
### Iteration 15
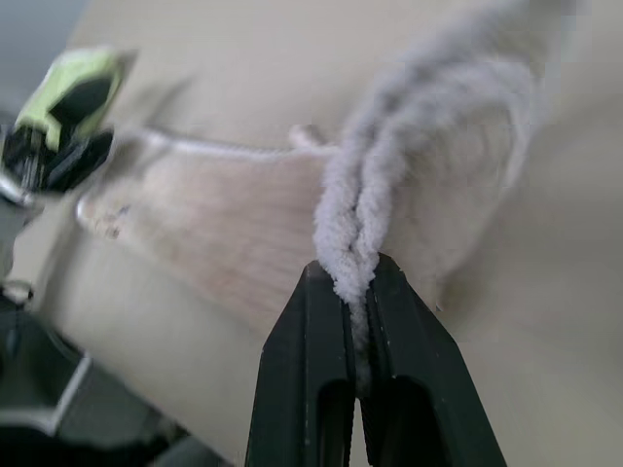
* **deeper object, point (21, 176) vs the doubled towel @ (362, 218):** point (21, 176)
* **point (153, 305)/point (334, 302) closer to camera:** point (334, 302)

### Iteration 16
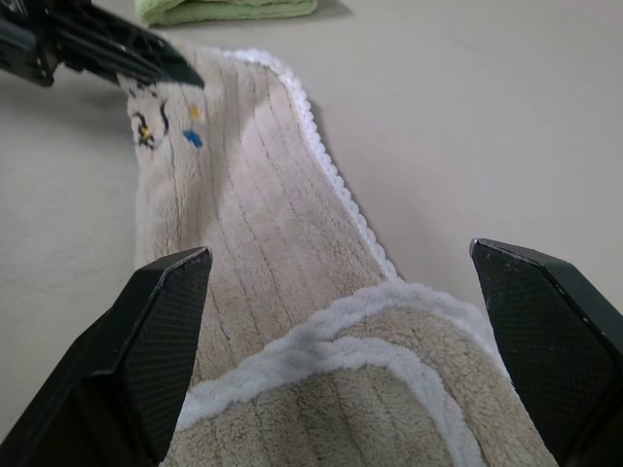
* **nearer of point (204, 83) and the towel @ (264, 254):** the towel @ (264, 254)

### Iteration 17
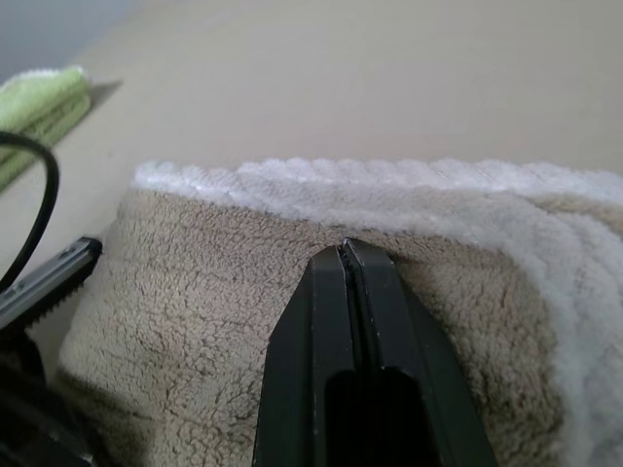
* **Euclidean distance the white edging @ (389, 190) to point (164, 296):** 6.8 centimeters
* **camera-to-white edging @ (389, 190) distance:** 9.8 centimeters
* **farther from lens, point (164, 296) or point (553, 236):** point (164, 296)
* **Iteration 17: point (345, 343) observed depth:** 6.2 centimeters
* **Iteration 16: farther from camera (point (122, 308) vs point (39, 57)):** point (39, 57)
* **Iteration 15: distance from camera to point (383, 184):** 8.2 centimeters
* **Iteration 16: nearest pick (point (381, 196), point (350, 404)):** point (350, 404)
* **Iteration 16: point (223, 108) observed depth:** 21.7 centimeters
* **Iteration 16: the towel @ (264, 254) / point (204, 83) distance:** 11.7 centimeters
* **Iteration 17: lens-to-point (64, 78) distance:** 35.6 centimeters
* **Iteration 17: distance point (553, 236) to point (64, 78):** 42.0 centimeters
